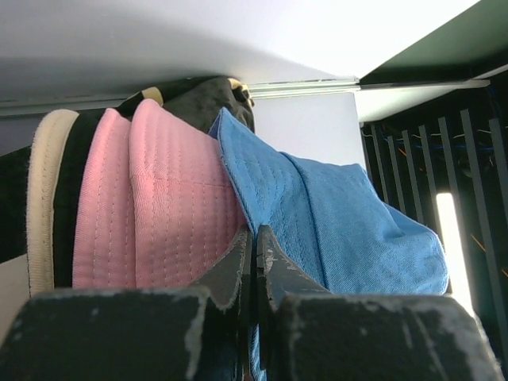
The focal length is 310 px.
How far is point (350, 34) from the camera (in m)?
0.592
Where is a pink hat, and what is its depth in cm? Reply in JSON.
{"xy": [187, 210], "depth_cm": 13.3}
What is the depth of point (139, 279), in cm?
11.6
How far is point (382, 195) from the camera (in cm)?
240.1
